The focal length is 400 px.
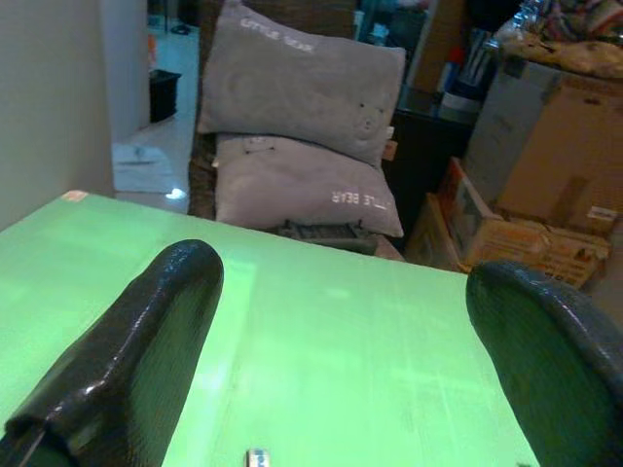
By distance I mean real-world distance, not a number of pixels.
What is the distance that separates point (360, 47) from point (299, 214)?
1.267 feet

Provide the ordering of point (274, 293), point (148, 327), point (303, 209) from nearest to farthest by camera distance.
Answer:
1. point (148, 327)
2. point (274, 293)
3. point (303, 209)

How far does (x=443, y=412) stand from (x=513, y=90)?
890 millimetres

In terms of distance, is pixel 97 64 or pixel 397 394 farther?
pixel 97 64

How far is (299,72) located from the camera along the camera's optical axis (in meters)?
0.795

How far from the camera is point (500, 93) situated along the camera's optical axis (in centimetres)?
103.5

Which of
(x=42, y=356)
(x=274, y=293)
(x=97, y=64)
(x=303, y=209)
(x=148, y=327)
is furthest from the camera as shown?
(x=303, y=209)

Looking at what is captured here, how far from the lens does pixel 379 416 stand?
13.42 inches

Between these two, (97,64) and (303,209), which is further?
(303,209)

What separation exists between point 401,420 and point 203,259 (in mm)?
312

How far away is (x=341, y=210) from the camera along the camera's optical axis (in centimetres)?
81.3

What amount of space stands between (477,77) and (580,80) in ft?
1.825

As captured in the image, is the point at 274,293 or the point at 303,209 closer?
the point at 274,293

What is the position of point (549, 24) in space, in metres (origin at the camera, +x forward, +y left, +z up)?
(0.913, -0.543, 0.487)

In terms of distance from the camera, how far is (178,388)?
79 mm

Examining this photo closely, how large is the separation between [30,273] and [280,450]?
302mm

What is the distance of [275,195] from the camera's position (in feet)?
2.553

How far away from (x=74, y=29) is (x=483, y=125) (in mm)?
980

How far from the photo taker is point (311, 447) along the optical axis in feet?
1.004

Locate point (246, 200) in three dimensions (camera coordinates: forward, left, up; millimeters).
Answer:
(764, 132, 65)

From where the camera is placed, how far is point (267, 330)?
399 mm

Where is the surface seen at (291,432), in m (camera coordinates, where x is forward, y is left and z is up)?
(0.314, 0.019, -0.157)

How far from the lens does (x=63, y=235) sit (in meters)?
0.451
